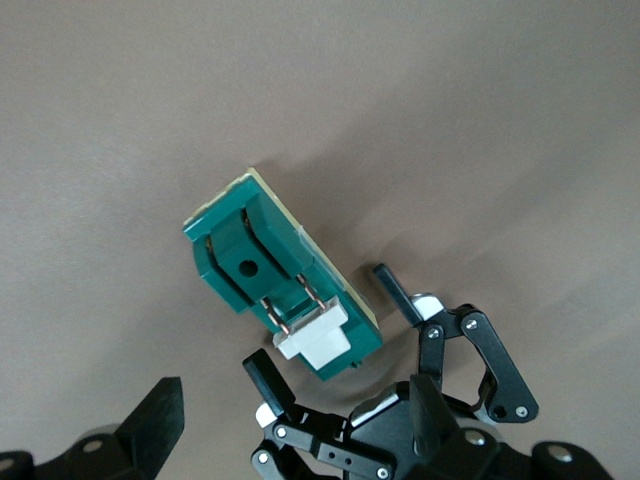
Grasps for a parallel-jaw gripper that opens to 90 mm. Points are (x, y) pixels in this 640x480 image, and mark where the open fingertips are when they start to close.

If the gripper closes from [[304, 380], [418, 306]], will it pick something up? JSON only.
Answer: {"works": false, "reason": "off_balance"}

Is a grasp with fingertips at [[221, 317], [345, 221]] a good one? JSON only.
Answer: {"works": true}

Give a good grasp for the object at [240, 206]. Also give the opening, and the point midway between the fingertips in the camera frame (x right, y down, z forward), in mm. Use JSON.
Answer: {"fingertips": [[247, 318], [342, 251]], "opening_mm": 65, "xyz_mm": [-15, 24, 210]}

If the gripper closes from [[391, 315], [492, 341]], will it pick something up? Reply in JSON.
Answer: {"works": false, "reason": "finger_hits_object"}

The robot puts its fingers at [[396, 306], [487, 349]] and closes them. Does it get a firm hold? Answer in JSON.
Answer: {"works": false, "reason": "finger_hits_object"}

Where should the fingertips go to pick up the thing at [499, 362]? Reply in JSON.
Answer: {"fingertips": [[393, 356], [496, 300]]}

